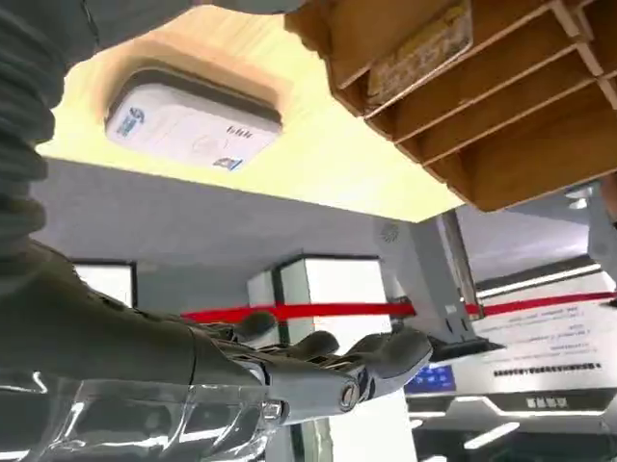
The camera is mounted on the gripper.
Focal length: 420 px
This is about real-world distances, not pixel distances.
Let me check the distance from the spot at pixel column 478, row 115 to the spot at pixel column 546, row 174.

0.065 m

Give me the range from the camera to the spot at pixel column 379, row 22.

0.214 m

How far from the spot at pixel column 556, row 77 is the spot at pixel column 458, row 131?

0.059 m

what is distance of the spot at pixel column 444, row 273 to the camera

1.568 m

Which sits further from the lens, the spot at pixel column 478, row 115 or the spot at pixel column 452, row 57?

The spot at pixel column 478, row 115

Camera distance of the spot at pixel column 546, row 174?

0.263 m

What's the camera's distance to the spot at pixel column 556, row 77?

0.214 m

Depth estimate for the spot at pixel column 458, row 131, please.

0.253 m

